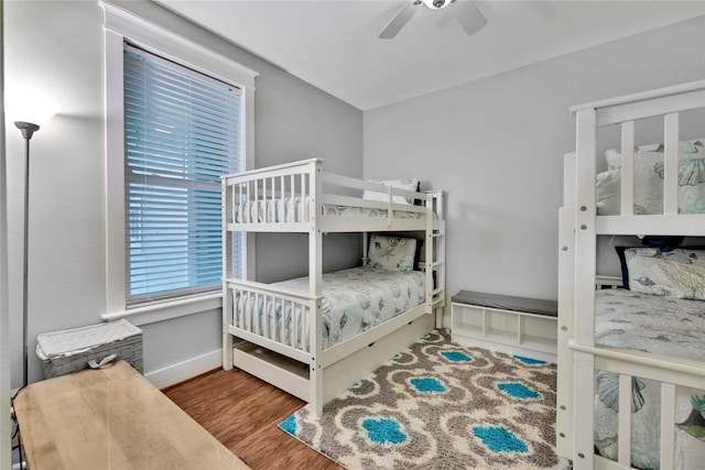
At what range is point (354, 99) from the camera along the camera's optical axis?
345 centimetres

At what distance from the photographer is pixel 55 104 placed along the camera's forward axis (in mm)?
1398

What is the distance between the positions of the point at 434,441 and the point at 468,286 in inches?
71.8

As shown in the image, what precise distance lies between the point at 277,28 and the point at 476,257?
2645mm

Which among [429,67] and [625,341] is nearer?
[625,341]

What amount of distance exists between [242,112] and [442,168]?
80.1 inches

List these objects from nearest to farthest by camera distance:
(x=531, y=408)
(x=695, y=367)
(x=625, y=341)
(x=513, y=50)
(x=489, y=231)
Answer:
1. (x=695, y=367)
2. (x=625, y=341)
3. (x=531, y=408)
4. (x=513, y=50)
5. (x=489, y=231)

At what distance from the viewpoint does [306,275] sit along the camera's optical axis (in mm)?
2982

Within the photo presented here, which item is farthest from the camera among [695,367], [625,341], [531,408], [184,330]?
[184,330]

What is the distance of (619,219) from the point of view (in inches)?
37.2

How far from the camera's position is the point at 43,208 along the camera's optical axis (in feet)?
5.10

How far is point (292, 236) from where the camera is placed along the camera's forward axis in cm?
288

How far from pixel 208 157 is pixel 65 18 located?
39.1 inches

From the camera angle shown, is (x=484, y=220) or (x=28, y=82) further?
(x=484, y=220)

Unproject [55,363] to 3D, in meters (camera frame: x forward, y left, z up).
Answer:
(1.38, 1.38, -0.60)

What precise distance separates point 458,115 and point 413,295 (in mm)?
1918

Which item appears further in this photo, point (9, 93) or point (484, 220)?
point (484, 220)

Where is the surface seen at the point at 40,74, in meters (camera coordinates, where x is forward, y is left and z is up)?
(1.54, 1.62, 0.83)

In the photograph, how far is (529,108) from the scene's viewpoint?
8.94 ft

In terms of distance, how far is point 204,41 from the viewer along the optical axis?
221 centimetres

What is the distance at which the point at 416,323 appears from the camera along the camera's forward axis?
2.76 meters

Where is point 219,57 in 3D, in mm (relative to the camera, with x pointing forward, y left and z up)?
(2268, 1009, 1349)

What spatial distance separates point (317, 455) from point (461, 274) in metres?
2.22
